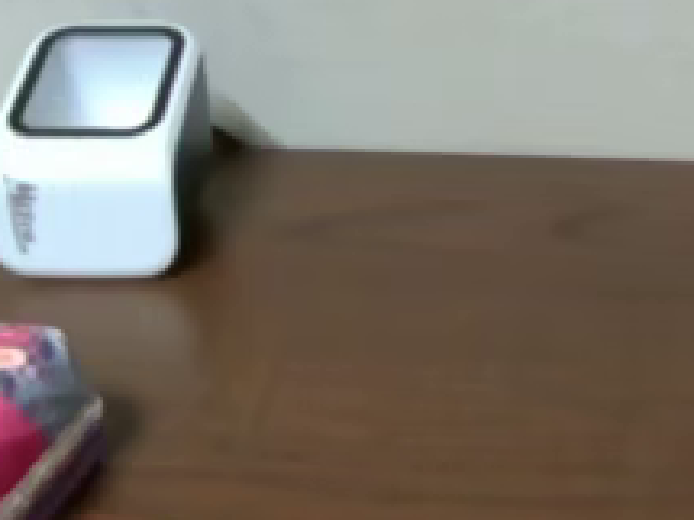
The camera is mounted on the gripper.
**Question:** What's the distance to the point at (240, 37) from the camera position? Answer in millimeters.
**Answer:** Approximately 604 millimeters

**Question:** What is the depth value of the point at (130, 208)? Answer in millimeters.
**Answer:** Approximately 478 millimeters

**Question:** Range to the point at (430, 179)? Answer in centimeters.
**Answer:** Approximately 58.1 centimeters

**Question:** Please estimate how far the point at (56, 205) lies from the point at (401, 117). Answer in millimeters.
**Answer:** Approximately 211 millimeters

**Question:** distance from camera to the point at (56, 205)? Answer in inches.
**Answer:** Approximately 18.9 inches

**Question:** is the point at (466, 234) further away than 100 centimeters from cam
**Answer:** No

